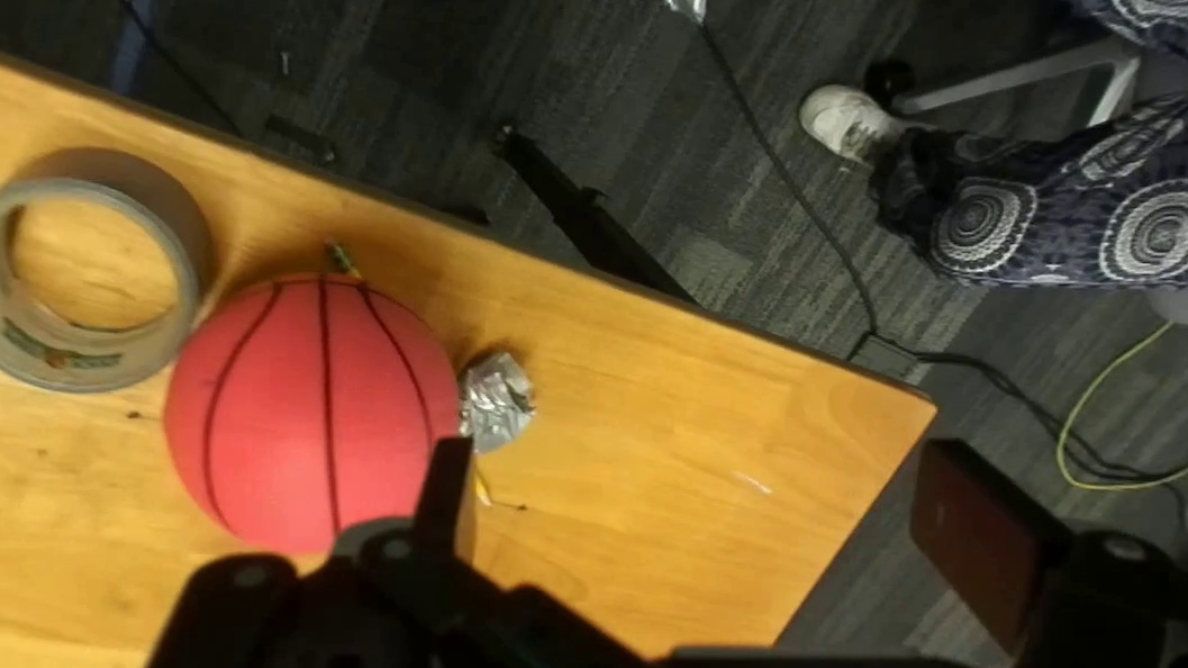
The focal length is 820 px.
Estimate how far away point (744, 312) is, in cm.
151.6
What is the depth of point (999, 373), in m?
1.716
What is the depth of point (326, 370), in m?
0.308
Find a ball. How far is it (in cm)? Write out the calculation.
Position in the image: (311, 405)
Edge pixels: (239, 538), (375, 290)
Apparent size = sqrt((375 - 239)^2 + (538 - 290)^2) = 283 px
Physical size ≈ 11.1 cm
Depth = focal length * physical size / apparent size = 820 * 11.1 / 283 = 32.2 cm
